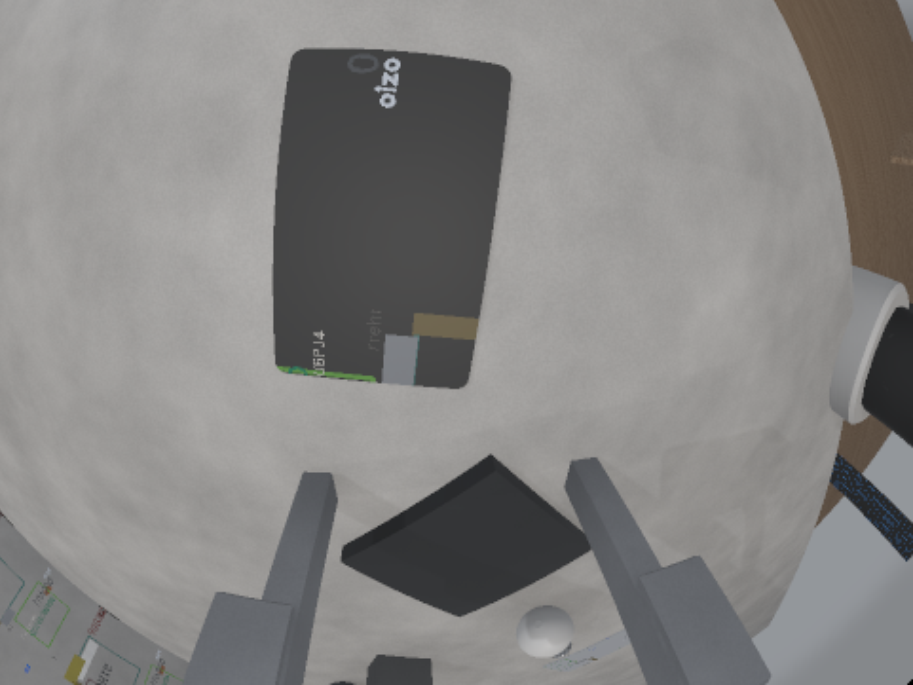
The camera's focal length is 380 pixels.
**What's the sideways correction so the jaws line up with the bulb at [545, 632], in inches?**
right by 1.9 in

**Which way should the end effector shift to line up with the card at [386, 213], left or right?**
left

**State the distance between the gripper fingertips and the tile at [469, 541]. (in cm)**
2.6 cm

